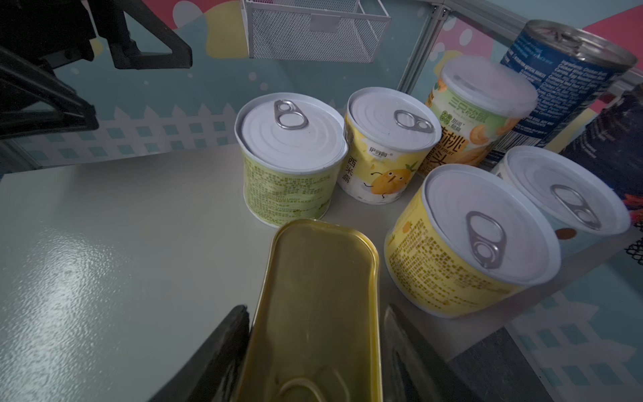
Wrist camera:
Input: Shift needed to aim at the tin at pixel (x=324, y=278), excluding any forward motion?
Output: 0.5 cm to the right, 0.8 cm up
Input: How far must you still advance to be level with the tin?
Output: 1.4 cm
